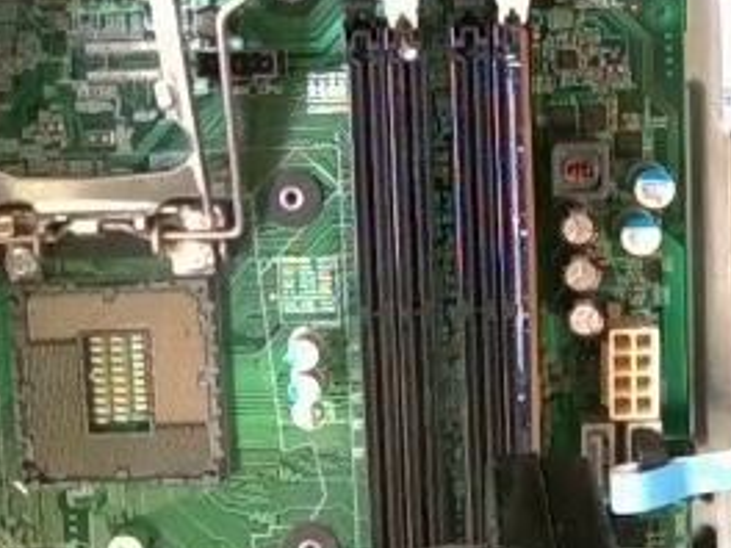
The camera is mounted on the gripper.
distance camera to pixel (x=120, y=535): 239 mm
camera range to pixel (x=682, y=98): 215 mm
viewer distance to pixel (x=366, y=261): 220 mm
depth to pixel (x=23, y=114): 225 mm
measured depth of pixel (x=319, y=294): 228 mm
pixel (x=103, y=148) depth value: 225 mm
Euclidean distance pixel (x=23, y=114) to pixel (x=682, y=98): 133 mm
